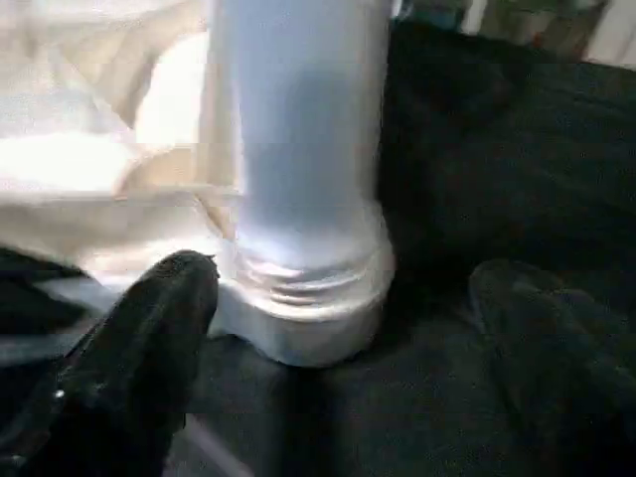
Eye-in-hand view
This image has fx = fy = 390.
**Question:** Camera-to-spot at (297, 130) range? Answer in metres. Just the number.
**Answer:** 0.112

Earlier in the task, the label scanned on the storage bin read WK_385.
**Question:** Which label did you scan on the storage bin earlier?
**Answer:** WK_385

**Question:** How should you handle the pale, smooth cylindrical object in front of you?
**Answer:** Line up the fingers on either side of it and close them gently so it doesn't slip or tip.

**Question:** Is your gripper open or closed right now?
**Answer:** Your gripper is open, with a wide gap between its two dark fingers.

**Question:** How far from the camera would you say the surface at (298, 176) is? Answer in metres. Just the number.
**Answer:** 0.117

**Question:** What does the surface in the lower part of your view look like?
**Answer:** Dark, black and fabric-like

